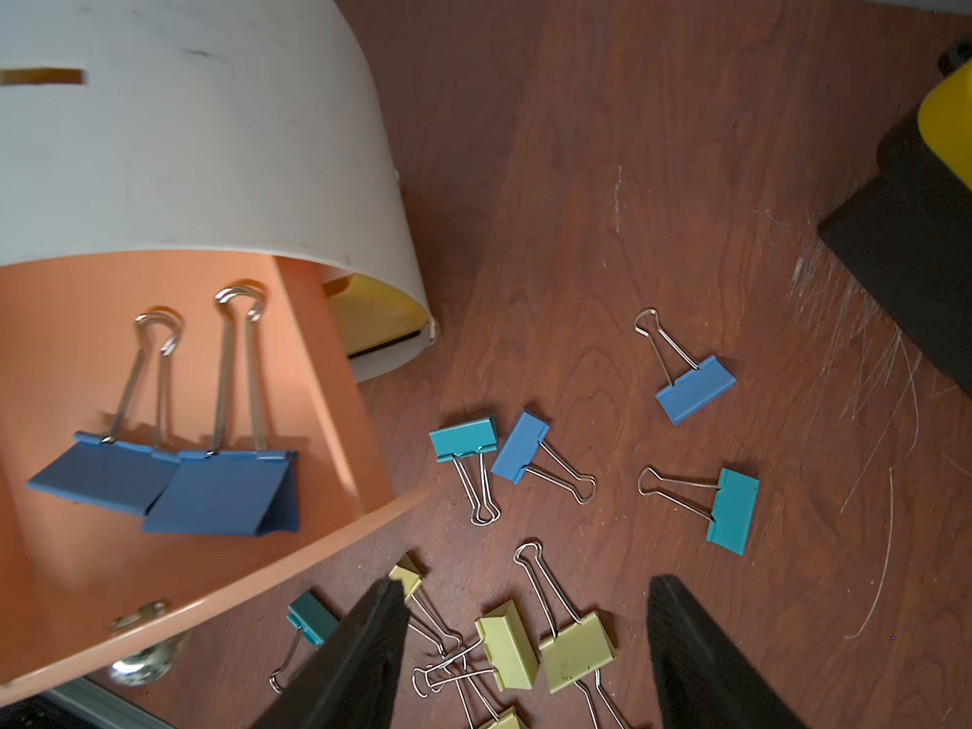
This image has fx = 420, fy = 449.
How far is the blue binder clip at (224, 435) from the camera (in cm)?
15.8
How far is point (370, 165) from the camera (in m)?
0.213
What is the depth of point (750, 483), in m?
0.296
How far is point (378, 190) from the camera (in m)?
0.214
